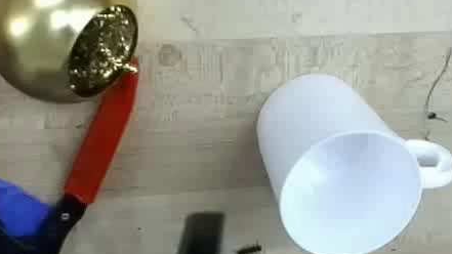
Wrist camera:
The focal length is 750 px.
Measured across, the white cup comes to 10 cm.
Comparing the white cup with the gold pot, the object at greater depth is the white cup.
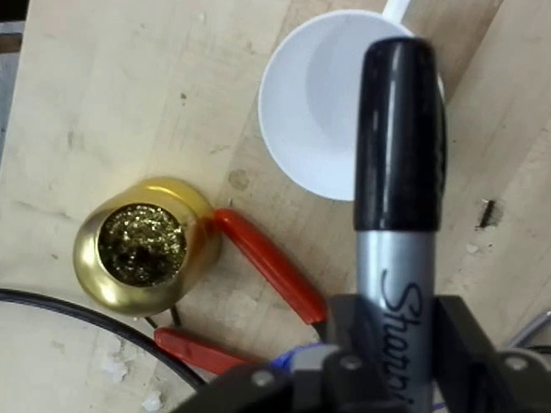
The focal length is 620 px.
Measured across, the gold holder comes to 8 cm.
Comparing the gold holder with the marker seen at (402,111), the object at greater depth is the gold holder.
